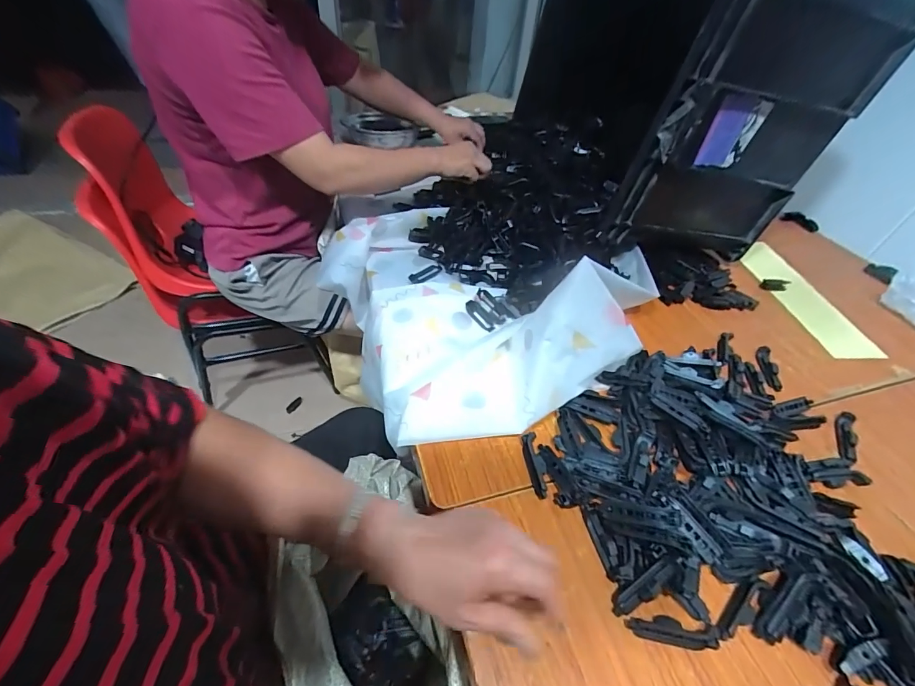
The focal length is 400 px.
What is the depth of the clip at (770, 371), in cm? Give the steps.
Edge pixels: (759, 347), (779, 391)
Physical size ≈ 7.1 cm
Apparent size = √((779 − 759)² + (391 − 347)²) = 48 px
Distance from the camera = focal length × physical size / apparent size = 400 × 7.1 / 48 = 59.2 cm
